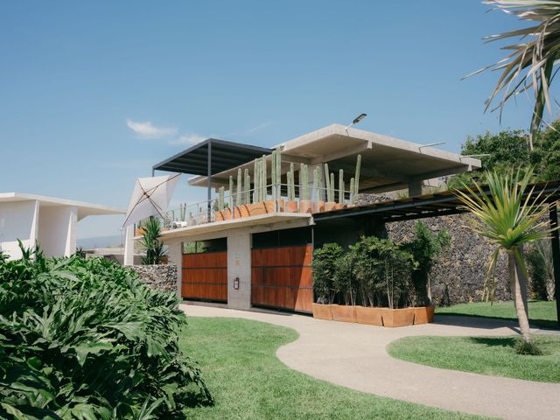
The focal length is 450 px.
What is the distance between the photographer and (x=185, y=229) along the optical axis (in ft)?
70.0

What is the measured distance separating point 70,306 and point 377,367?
5.59 metres

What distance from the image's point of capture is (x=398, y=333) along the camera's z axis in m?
11.5

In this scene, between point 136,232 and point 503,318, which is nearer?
point 503,318

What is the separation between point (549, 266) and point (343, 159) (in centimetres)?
1044

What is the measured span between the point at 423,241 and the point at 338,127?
543cm

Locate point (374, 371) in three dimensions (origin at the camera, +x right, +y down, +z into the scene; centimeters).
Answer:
(151, 259, 723)

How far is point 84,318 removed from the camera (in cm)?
325

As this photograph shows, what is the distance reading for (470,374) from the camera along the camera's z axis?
6812mm

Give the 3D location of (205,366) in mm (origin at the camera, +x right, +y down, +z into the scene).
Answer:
(-1221, 2549, 7359)

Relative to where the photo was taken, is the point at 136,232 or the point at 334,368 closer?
the point at 334,368

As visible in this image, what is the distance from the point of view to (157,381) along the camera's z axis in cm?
429

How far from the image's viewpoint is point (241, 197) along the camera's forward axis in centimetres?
2031

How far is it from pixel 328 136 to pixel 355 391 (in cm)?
1208

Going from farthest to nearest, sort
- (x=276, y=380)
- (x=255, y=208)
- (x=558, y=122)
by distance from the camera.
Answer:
1. (x=558, y=122)
2. (x=255, y=208)
3. (x=276, y=380)

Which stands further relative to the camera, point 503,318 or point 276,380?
point 503,318

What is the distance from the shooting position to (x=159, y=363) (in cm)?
452

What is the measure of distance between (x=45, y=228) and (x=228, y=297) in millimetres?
11083

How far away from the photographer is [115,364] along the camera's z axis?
3.21 m

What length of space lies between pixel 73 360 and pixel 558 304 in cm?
1202

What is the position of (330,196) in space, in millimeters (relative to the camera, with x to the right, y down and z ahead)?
(1961, -529, 17578)

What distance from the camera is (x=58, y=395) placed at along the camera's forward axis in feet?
9.28

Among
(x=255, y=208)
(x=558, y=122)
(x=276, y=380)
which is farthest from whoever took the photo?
(x=558, y=122)
